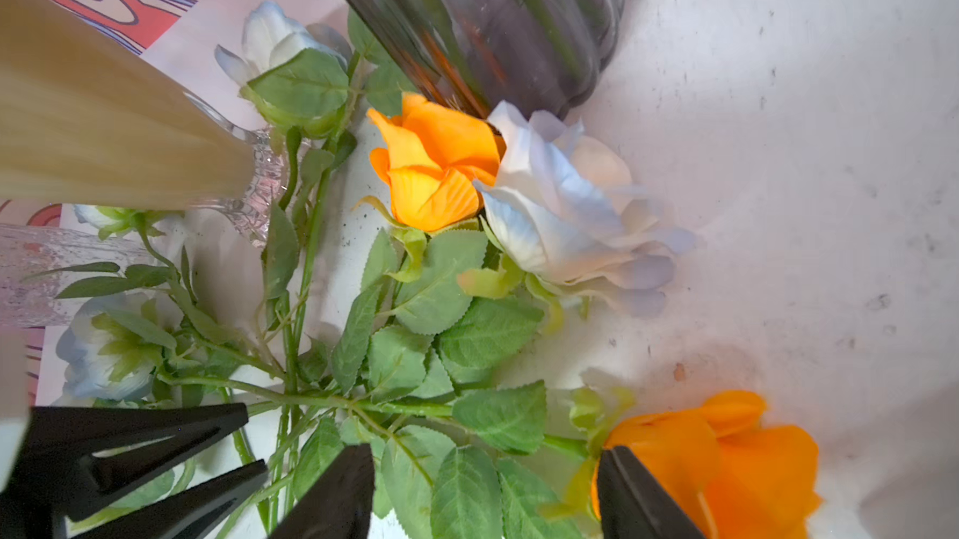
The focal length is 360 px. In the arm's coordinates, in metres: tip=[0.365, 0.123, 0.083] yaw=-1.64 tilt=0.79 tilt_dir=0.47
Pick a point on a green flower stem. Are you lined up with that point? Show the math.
Green flower stem: pixel (571, 446)
Going straight down, the gripper lands at: (553, 426)
Error right in the picture ≈ 0.003 m
Error up in the picture ≈ -0.011 m
Picture right, in the arm's axes = (cos(yaw), sin(yaw)) = (cos(-1.64), sin(-1.64)) = (-0.069, -0.998)
Picture up, in the arm's axes = (-sin(yaw), cos(yaw)) = (0.998, -0.069)
Move = error right × picture right + error up × picture up = 0.003 × (-0.069, -0.998) + (-0.011) × (0.998, -0.069) = (-0.011, -0.002) m
Goal = tip + move = (0.365, 0.123) + (-0.011, -0.002) = (0.354, 0.121) m
Length of the move = √((-0.011)² + (-0.002)²) = 0.011 m
Lined up (within 0.02 m)? 0.011 < 0.02, so yes
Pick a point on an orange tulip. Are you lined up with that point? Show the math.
Orange tulip: pixel (439, 153)
Going straight down, the gripper lands at: (553, 426)
Error right in the picture ≈ -0.042 m
Error up in the picture ≈ 0.103 m
Picture right, in the arm's axes = (cos(yaw), sin(yaw)) = (cos(-1.64), sin(-1.64)) = (-0.069, -0.998)
Picture up, in the arm's axes = (-sin(yaw), cos(yaw)) = (0.998, -0.069)
Move = error right × picture right + error up × picture up = -0.042 × (-0.069, -0.998) + 0.103 × (0.998, -0.069) = (0.106, 0.035) m
Goal = tip + move = (0.365, 0.123) + (0.106, 0.035) = (0.471, 0.158) m
Length of the move = √(0.106² + 0.035²) = 0.112 m
Lined up (within 0.02 m)? 0.112 ≥ 0.02, so no
